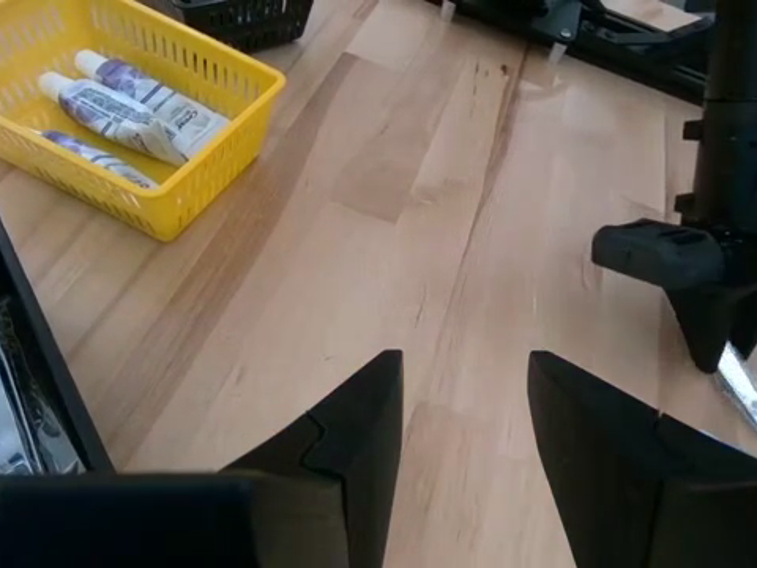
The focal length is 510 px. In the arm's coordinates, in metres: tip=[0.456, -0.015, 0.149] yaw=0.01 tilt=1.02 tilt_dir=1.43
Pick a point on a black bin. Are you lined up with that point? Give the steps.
Black bin: at (8, 316)
Going straight down, the gripper lands at: (367, 532)
Gap right in the image ≈ -0.174 m
Gap up in the image ≈ 0.081 m
Image right, in the arm's axes = (cos(yaw), sin(yaw)) = (cos(0.01), sin(0.01)) = (1.000, 0.010)
Image up, in the arm's axes = (-sin(yaw), cos(yaw)) = (-0.010, 1.000)
Move = gap right × image right + gap up × image up = -0.174 × (1.000, 0.010) + 0.081 × (-0.010, 1.000) = (-0.175, 0.079) m
Goal = tip + move = (0.456, -0.015) + (-0.175, 0.079) = (0.281, 0.064) m
Distance to move = √((-0.175)² + 0.079²) = 0.192 m
Lined up (within 0.02 m)? 0.192 ≥ 0.02, so no
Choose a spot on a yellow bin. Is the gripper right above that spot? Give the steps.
Yellow bin: at (213, 150)
Going straight down, the gripper lands at: (367, 532)
Gap right in the image ≈ -0.096 m
Gap up in the image ≈ 0.154 m
Image right, in the arm's axes = (cos(yaw), sin(yaw)) = (cos(0.01), sin(0.01)) = (1.000, 0.010)
Image up, in the arm's axes = (-sin(yaw), cos(yaw)) = (-0.010, 1.000)
Move = gap right × image right + gap up × image up = -0.096 × (1.000, 0.010) + 0.154 × (-0.010, 1.000) = (-0.098, 0.153) m
Goal = tip + move = (0.456, -0.015) + (-0.098, 0.153) = (0.358, 0.138) m
Distance to move = √((-0.098)² + 0.153²) = 0.182 m
Lined up (within 0.02 m)? 0.182 ≥ 0.02, so no
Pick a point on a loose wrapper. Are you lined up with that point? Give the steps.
Loose wrapper: at (748, 393)
Going straight down, the gripper lands at: (367, 532)
Gap right in the image ≈ 0.221 m
Gap up in the image ≈ 0.084 m
Image right, in the arm's axes = (cos(yaw), sin(yaw)) = (cos(0.01), sin(0.01)) = (1.000, 0.010)
Image up, in the arm's axes = (-sin(yaw), cos(yaw)) = (-0.010, 1.000)
Move = gap right × image right + gap up × image up = 0.221 × (1.000, 0.010) + 0.084 × (-0.010, 1.000) = (0.220, 0.086) m
Goal = tip + move = (0.456, -0.015) + (0.220, 0.086) = (0.676, 0.071) m
Distance to move = √(0.220² + 0.086²) = 0.236 m
Lined up (within 0.02 m)? 0.236 ≥ 0.02, so no
